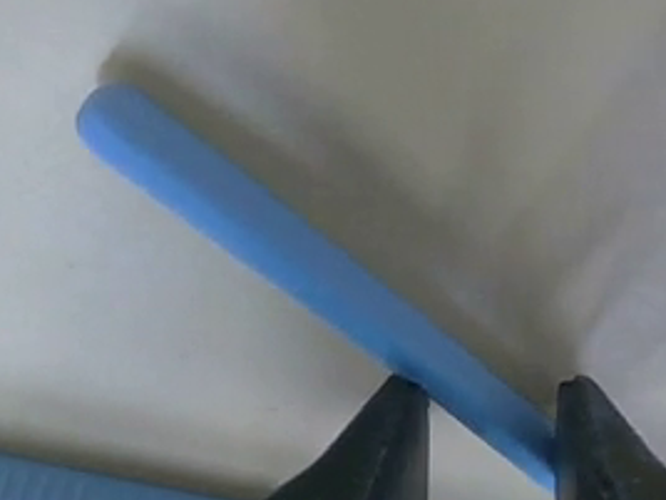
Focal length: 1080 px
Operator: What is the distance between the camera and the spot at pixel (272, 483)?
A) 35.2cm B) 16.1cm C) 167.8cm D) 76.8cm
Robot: B) 16.1cm
